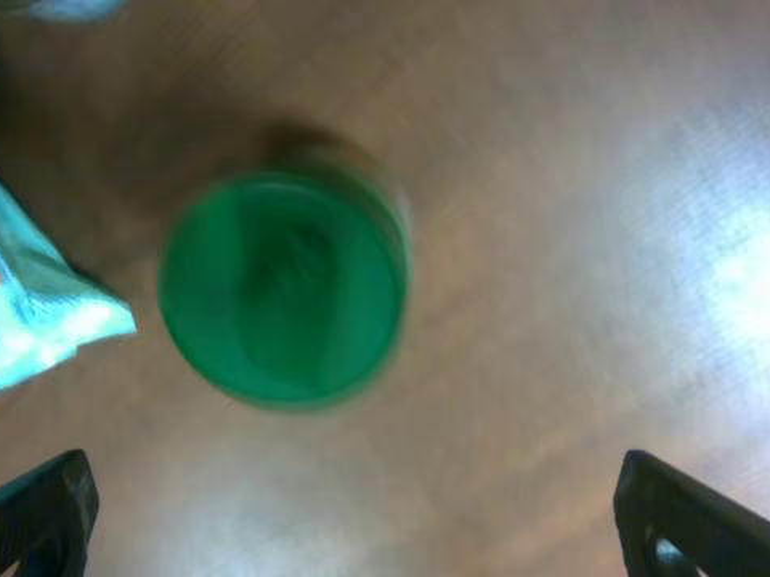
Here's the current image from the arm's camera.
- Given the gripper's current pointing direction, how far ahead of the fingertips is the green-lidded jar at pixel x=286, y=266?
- 2 in
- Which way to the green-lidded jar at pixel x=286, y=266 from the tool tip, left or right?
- left
